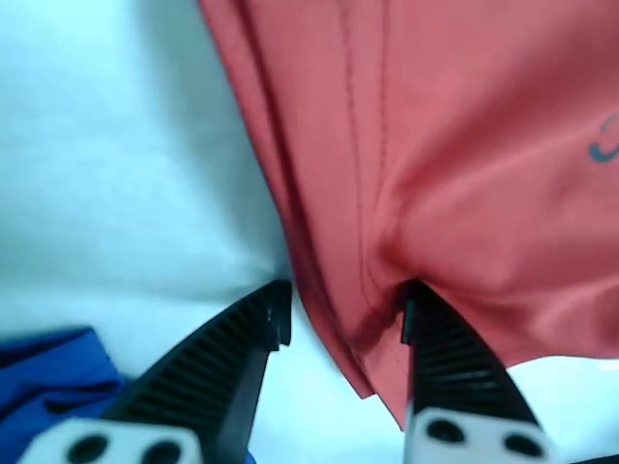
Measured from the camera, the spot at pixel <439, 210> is 12.2 cm away.
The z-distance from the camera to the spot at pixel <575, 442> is 24.6 cm.
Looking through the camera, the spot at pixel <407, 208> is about 12.0 cm away.
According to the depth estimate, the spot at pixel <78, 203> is 9.2 cm from the camera.
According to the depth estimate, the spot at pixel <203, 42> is 7.5 cm from the camera.
